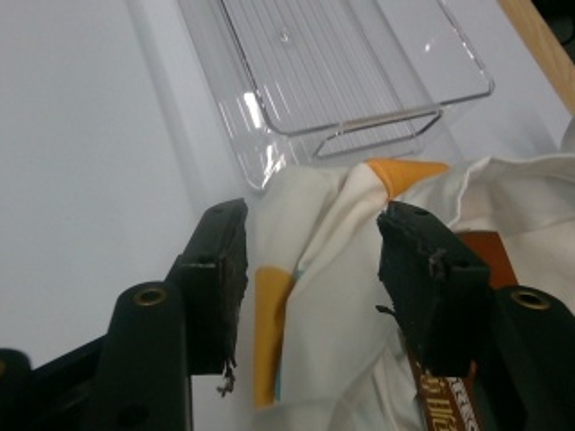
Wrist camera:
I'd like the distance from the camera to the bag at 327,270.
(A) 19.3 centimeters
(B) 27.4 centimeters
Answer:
A
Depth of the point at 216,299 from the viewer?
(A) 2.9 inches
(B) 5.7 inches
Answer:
A
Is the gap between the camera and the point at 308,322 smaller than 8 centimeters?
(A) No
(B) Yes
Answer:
A
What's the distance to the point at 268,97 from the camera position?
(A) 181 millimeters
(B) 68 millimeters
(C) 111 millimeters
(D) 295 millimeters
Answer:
D
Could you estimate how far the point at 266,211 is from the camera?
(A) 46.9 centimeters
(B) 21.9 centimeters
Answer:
B
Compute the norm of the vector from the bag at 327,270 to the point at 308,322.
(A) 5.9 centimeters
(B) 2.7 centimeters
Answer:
B
